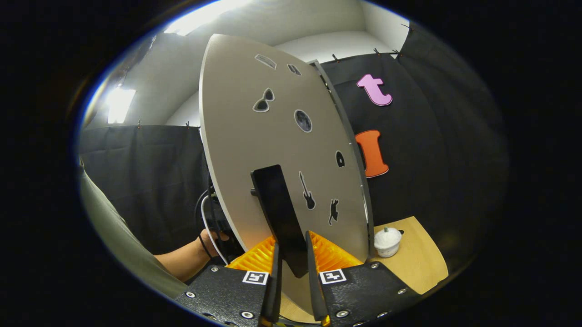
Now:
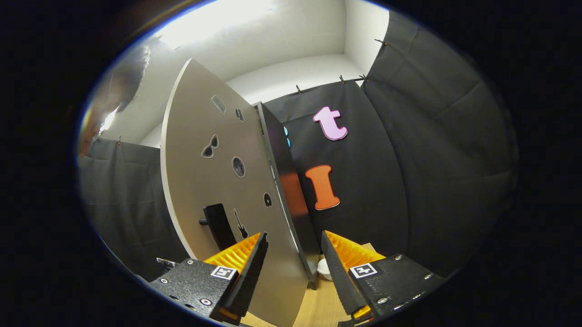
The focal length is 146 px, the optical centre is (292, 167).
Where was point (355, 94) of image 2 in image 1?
[393, 66]
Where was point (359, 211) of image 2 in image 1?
[406, 181]
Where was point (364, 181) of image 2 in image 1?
[411, 150]
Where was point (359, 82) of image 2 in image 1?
[394, 56]
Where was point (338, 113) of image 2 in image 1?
[381, 81]
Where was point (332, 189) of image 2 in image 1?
[381, 155]
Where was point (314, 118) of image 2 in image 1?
[358, 84]
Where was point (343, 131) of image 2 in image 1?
[389, 98]
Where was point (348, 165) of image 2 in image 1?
[396, 132]
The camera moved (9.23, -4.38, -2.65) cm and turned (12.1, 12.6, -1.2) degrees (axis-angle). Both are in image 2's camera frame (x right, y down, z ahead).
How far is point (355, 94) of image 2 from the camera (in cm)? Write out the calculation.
In image 1: (393, 66)
Lens distortion: too large to triangulate
Depth: about 85.8 cm
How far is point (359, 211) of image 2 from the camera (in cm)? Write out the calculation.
In image 1: (406, 181)
Lens distortion: too large to triangulate
Depth: about 72.7 cm
